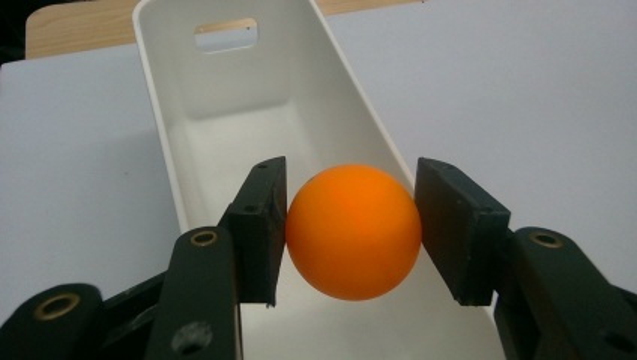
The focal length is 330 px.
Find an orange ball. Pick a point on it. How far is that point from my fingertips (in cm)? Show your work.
Where the fingertips would meet: pixel (347, 185), depth ≈ 11.2 cm
Orange ball: pixel (352, 227), depth ≈ 8.3 cm
Ahead = object depth - fingertip depth = 8.3 - 11.2 = -2.9 cm
Right of the fingertips ≈ -0.1 cm
Down from the fingertips ≈ 1.0 cm
Distance = sqrt(ahead^2 + right^2 + down^2) = sqrt((-2.9)^2 + (-0.1)^2 + 1.0^2) = 3.1 cm
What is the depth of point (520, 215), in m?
0.250
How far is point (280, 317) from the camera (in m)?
0.203
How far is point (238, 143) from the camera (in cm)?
25.3
